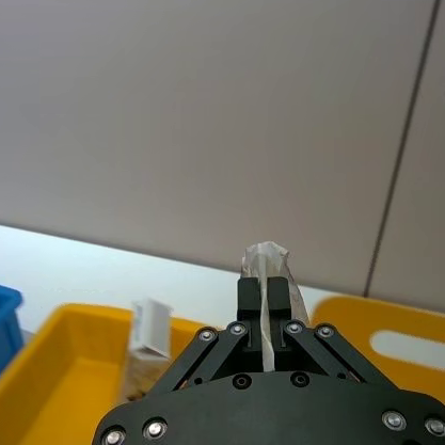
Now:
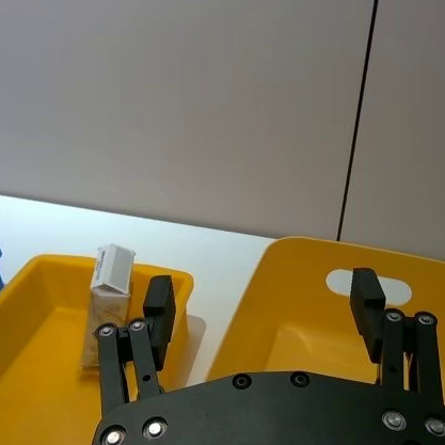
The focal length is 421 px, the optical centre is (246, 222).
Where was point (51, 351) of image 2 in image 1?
[75, 411]
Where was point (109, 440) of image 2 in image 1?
on the gripper
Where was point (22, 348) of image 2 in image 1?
[44, 407]
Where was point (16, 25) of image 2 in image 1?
[50, 61]
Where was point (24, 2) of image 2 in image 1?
[60, 39]
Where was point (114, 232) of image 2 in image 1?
[136, 274]
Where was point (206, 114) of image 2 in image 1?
[241, 158]
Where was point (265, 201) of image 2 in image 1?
[295, 247]
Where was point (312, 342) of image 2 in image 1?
hidden
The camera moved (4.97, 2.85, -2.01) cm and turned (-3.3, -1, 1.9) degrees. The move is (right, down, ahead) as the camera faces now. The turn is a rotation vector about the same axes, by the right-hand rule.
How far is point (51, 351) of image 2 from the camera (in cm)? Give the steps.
Same point in image 1: (75, 411)
Lens distortion: small
Corrected for the turn = (75, 411) rotated by (3.3, 1, -1.9) degrees = (93, 387)
Disparity in x = 93 - 51 = 42 px
Pixels from centre = 93 - 246 = -153 px
Depth = (focal length * move right - pixels from centre * move ahead) / disparity = (421 * 4.97 - (-153) * (-2.01)) / 42 = (2092.37 - 307.53) / 42 = 1784.84 / 42 = 42.5 cm
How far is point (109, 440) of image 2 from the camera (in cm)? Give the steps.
Same point in image 1: it moves with the camera, so can't triangulate
Depth by eye ≈ 11.0 cm
